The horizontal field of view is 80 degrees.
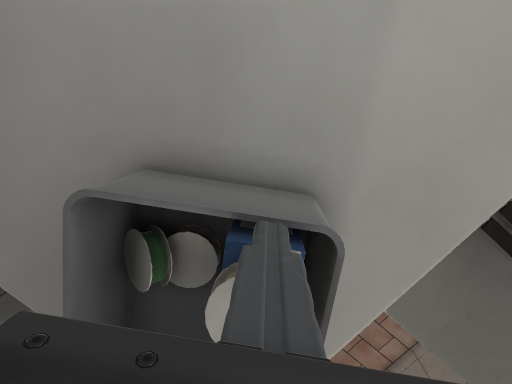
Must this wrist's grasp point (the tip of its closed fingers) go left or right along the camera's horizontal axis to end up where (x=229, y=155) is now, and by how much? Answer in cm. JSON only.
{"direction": "left", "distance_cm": 3.9}

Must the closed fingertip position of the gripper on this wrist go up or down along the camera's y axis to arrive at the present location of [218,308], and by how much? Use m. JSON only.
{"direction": "down", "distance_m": 0.049}

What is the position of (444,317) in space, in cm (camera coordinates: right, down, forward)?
(38.1, 25.4, 61.7)

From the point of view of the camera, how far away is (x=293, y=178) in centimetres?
34.9

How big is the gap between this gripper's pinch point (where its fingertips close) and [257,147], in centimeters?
16.0

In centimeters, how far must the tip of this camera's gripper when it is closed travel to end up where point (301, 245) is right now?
4.2

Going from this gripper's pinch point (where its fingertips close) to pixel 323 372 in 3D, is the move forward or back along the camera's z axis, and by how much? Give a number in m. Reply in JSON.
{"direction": "back", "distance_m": 0.137}

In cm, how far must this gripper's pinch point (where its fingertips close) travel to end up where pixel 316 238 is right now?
13.5

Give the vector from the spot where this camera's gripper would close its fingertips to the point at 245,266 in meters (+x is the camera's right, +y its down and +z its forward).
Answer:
(-0.014, 0.001, -0.070)

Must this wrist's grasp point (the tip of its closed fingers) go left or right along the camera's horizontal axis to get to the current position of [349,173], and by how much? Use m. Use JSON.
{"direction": "right", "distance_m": 0.096}

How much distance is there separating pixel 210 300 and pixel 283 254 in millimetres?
85

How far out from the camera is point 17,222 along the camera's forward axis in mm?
378

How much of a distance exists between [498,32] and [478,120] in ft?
0.281

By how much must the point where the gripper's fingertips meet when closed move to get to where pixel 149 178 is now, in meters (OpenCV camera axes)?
(-0.117, -0.045, 0.105)

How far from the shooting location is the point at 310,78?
323 millimetres

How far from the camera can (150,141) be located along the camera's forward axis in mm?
347

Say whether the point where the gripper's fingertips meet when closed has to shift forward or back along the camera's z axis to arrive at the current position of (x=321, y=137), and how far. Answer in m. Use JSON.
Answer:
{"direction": "forward", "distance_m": 0.131}

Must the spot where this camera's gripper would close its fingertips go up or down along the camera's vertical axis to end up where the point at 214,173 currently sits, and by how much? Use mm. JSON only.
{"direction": "up", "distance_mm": 53}

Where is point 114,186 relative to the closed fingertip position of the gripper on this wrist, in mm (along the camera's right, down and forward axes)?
(-132, -36, 59)

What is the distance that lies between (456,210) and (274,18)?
0.291m
